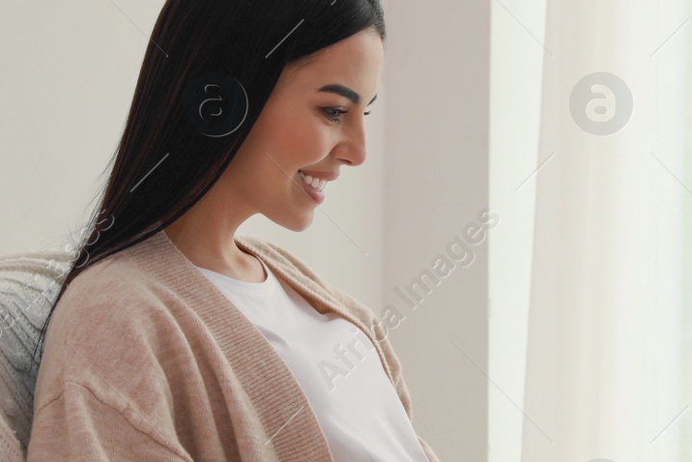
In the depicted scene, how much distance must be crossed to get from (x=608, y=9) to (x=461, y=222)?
19.0 inches

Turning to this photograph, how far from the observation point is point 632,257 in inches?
87.2

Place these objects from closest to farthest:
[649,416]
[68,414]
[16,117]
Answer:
[68,414] → [16,117] → [649,416]

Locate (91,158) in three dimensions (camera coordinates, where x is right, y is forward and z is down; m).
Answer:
(-0.34, 1.66, -0.10)

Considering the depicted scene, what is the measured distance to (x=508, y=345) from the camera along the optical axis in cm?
239

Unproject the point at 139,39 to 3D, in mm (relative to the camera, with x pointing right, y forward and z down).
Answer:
(-287, 1741, -267)

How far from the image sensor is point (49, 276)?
4.23 ft

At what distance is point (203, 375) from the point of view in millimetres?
1114

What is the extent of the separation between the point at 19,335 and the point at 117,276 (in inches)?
4.5

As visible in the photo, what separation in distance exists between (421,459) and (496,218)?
111 cm

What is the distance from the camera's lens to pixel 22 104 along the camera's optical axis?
1.53 metres

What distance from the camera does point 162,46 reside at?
1.21m

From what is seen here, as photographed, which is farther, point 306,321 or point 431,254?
point 431,254

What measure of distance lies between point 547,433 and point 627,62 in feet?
2.29

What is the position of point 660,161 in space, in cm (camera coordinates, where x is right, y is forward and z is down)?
(58, 224, -13)

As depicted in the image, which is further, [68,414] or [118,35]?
[118,35]

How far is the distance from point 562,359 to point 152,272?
1.23 m

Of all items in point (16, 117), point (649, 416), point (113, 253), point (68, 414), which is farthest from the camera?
point (649, 416)

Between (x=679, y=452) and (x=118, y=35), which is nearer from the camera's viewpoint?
(x=118, y=35)

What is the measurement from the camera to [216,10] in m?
1.19

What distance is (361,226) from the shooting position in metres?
2.38

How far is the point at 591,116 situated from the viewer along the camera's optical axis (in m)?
2.23

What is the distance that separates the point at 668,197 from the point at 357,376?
114 centimetres
